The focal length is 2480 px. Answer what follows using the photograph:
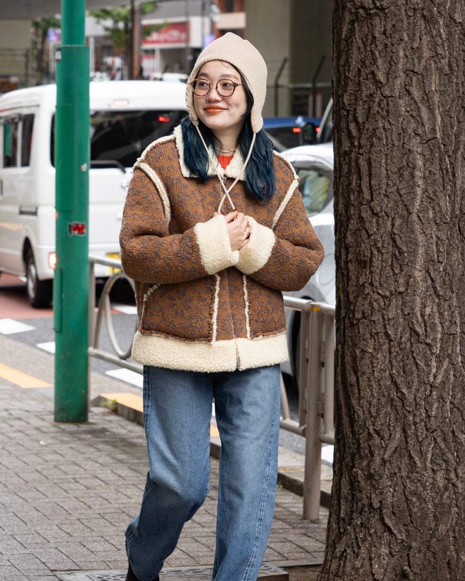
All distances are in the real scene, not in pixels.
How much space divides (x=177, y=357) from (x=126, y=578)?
1.19 m

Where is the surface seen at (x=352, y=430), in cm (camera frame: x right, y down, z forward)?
(39, 46, 805)

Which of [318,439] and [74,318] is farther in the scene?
[74,318]

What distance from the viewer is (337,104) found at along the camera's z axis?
8036 millimetres

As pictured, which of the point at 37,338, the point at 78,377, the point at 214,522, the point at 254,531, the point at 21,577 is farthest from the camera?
the point at 37,338

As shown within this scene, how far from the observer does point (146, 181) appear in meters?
7.24

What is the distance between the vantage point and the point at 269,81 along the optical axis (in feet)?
182

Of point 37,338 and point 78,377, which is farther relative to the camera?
point 37,338

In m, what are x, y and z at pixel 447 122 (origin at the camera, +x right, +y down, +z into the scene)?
(0.68, -0.53, 7.84)

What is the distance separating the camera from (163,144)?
24.0 ft

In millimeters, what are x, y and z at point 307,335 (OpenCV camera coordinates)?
(323, 195, 10719)

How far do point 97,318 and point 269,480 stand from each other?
23.2 ft

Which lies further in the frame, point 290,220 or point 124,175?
point 124,175

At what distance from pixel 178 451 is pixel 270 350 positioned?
0.40 metres

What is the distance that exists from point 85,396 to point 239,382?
22.9ft

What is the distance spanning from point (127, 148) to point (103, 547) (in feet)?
46.8

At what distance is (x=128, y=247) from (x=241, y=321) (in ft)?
1.37

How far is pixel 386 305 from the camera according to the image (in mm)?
7887

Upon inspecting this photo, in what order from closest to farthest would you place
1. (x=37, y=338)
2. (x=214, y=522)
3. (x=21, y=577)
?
1. (x=21, y=577)
2. (x=214, y=522)
3. (x=37, y=338)

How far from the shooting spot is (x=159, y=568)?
778 centimetres

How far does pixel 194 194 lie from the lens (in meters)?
7.22

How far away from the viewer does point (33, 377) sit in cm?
1755

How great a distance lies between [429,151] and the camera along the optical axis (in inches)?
308
